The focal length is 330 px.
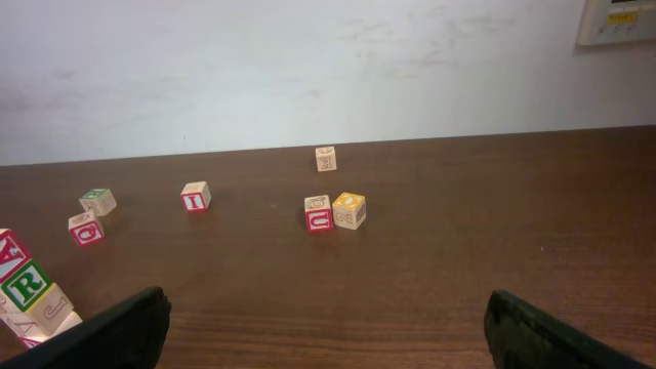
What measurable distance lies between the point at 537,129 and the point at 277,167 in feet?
1.527

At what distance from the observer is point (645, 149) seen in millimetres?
500

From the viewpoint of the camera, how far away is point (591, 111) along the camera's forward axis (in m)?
0.562

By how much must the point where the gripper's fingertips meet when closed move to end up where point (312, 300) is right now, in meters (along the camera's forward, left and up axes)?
(0.216, 0.012, -0.075)

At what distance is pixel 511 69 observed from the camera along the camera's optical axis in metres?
0.538

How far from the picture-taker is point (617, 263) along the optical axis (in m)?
0.312

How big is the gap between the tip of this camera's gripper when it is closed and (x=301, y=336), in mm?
207

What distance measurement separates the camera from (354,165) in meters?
0.545

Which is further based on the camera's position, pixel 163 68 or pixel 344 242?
pixel 163 68

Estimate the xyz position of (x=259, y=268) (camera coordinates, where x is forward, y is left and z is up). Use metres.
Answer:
(0.356, 0.070, -0.091)

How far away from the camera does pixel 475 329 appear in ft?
0.879

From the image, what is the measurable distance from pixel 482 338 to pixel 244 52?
0.524 m

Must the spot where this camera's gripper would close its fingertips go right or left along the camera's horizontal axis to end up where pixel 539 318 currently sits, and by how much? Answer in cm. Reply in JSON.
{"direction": "right", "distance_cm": 4.8}

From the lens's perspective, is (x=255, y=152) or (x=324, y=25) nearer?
(x=324, y=25)

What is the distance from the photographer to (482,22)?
50.6 cm

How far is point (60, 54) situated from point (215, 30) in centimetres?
29.2

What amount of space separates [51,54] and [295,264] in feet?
1.967

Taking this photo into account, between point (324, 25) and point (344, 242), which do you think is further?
point (324, 25)

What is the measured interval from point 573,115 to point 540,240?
1.137ft

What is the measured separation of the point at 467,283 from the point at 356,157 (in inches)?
12.06

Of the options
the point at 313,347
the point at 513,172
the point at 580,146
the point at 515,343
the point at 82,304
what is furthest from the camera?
the point at 580,146

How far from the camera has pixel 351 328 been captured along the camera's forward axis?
28.1cm

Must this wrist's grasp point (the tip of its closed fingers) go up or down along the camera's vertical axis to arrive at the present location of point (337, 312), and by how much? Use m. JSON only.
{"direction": "down", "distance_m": 0.080}

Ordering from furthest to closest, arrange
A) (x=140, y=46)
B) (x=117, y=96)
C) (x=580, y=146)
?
(x=117, y=96) > (x=140, y=46) > (x=580, y=146)

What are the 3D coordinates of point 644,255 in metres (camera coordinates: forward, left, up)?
(0.317, -0.307, -0.070)

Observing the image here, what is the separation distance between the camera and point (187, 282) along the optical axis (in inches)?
13.70

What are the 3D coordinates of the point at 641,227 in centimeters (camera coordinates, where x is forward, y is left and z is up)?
(35.2, -33.7, -4.7)
